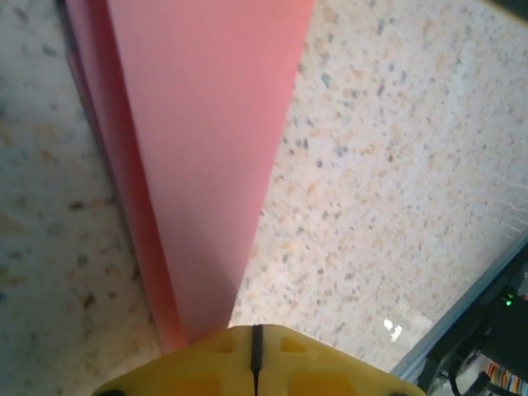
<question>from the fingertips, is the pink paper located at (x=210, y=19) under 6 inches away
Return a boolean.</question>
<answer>true</answer>
